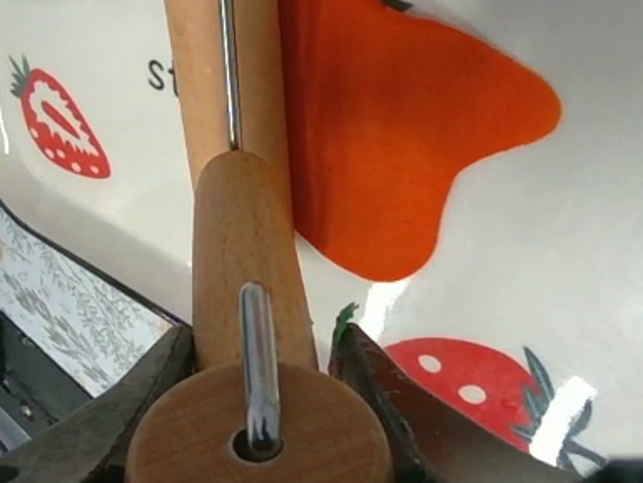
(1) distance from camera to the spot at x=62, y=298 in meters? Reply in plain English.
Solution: Estimated at 0.397 m.
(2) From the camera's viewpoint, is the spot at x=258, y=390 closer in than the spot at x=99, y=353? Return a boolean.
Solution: true
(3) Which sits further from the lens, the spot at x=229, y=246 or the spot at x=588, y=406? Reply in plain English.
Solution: The spot at x=588, y=406 is the farther one.
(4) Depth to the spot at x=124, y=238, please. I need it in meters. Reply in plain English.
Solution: Somewhere near 0.323 m.
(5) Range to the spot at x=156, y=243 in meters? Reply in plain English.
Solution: Somewhere near 0.310 m.
